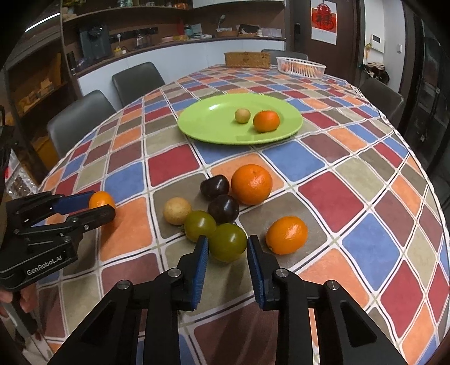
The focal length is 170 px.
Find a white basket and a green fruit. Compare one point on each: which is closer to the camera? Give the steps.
White basket: pixel (300, 66), depth ≈ 60.2 cm
Green fruit: pixel (227, 242), depth ≈ 12.1 cm
Compare the depths: 12.1 < 60.2
Closer to the camera: green fruit
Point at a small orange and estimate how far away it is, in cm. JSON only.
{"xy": [287, 235], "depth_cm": 12.4}
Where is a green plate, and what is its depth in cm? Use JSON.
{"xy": [213, 123], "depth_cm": 28.9}
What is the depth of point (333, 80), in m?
0.66
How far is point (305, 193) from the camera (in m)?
0.18
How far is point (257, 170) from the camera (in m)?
0.16
